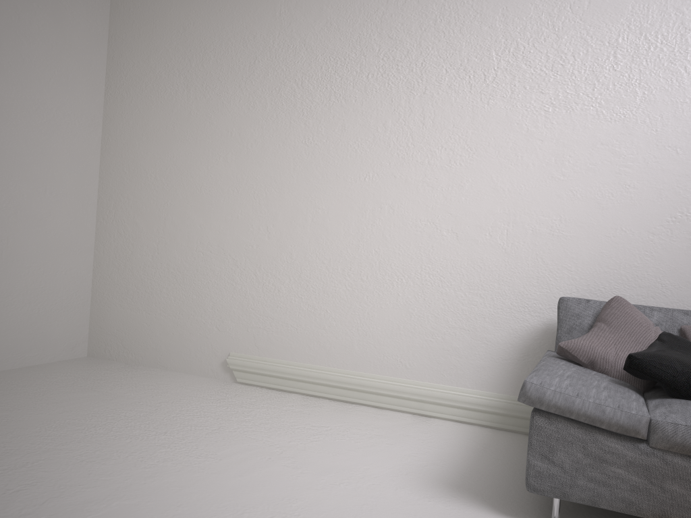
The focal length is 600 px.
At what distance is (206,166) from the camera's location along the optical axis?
399 centimetres

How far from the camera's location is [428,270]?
3.41 meters

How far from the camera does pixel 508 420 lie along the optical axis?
10.5 feet

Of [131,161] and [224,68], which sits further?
[131,161]

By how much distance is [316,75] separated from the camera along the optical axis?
3697mm

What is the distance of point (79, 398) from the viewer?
3.27 m

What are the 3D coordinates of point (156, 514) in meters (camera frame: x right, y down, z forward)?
(-0.70, 0.84, 1.97)

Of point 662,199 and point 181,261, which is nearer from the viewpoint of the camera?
point 662,199

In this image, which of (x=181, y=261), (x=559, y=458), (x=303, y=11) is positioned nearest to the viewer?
(x=559, y=458)

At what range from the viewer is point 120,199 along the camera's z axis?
427 centimetres

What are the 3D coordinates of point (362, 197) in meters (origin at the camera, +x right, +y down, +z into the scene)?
(-0.04, -0.37, 3.57)

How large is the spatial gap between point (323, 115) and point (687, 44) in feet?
6.54

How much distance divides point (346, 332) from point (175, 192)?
157 centimetres

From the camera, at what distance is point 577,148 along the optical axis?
312 centimetres

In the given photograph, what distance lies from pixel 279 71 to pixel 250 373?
6.36ft

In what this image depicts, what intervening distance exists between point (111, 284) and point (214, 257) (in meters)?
0.90

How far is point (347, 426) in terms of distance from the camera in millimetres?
3100

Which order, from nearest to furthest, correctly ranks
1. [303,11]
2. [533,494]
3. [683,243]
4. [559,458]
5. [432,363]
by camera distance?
[559,458] < [533,494] < [683,243] < [432,363] < [303,11]

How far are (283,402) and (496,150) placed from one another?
1.88 metres

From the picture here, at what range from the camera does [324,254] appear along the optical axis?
144 inches

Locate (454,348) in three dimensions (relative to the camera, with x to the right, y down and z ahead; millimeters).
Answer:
(477, 497, 3350)

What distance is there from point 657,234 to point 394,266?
1397 millimetres

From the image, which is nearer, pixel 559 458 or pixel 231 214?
pixel 559 458
